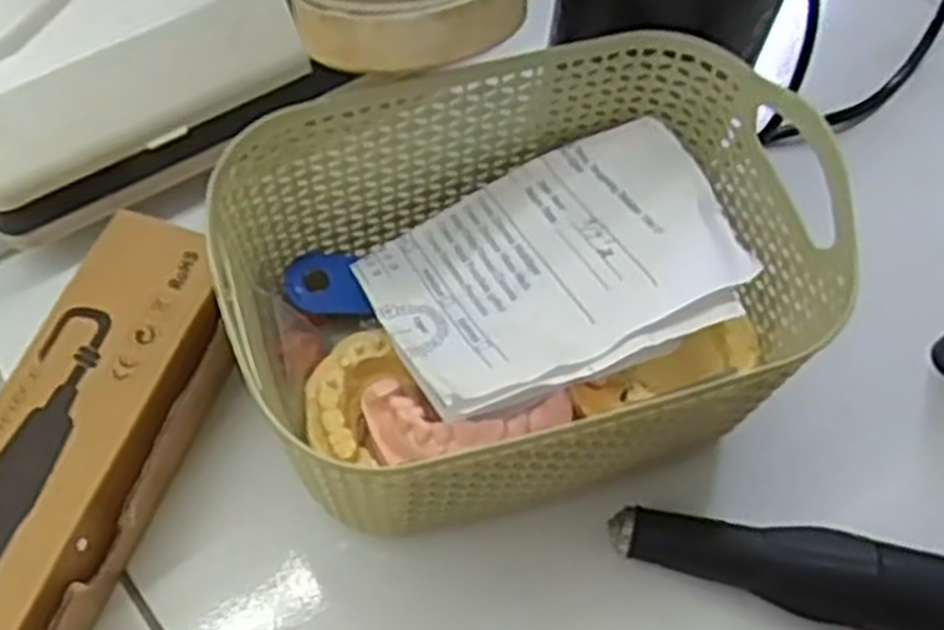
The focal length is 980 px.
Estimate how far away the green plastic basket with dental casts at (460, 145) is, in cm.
30.8
